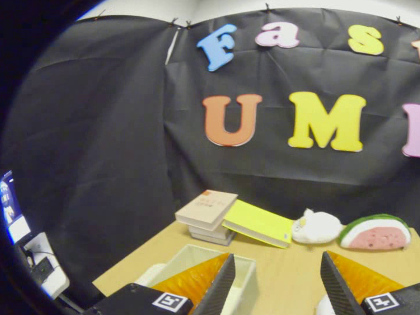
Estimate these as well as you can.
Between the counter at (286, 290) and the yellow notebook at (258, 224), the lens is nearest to the counter.
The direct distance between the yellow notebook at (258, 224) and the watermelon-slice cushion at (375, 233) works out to 428 millimetres.
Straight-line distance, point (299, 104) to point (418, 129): 607 millimetres.
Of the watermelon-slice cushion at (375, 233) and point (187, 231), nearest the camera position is the watermelon-slice cushion at (375, 233).
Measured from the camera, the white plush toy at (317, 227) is 530 millimetres away.
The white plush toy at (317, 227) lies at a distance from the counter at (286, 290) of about 288 millimetres.
